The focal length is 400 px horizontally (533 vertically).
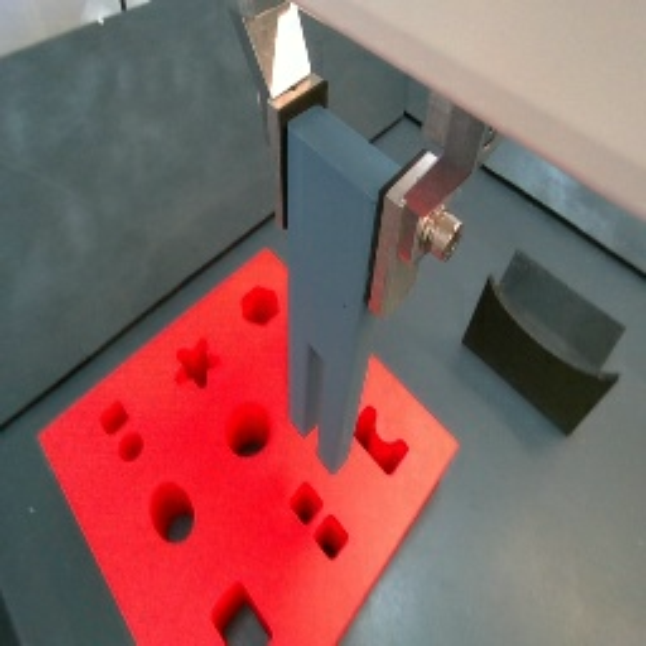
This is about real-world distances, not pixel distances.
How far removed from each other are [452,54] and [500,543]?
1.071 ft

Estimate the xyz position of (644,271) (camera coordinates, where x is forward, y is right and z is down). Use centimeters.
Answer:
(46.9, 39.4, -4.9)

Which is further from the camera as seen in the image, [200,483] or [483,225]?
[483,225]

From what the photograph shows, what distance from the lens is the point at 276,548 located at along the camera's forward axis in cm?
26.2

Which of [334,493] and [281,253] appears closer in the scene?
[334,493]

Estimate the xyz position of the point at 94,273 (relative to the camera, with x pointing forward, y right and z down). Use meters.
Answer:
(0.379, -0.213, -0.038)

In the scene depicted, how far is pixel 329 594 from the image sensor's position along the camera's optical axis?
0.251 meters

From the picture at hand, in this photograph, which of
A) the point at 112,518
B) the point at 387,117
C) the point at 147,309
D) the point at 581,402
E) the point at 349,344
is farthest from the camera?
the point at 387,117

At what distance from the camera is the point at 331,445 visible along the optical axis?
20.6 cm

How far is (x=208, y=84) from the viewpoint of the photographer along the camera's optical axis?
1.433 ft

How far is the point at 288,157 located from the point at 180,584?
21.6cm

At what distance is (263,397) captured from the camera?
0.316 m

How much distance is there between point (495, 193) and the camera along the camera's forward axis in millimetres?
544

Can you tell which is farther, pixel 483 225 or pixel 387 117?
pixel 387 117

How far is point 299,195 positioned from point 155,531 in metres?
0.213

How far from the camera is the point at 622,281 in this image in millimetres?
471

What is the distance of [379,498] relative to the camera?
0.282m

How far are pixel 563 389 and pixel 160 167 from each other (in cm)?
42.3

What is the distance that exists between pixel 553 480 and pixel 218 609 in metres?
0.291

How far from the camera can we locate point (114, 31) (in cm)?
38.4

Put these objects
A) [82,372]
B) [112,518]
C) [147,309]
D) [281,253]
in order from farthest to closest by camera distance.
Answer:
[281,253]
[147,309]
[82,372]
[112,518]

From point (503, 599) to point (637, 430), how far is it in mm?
198

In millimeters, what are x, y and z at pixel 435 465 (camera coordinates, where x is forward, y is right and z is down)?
(296, 90, 79)
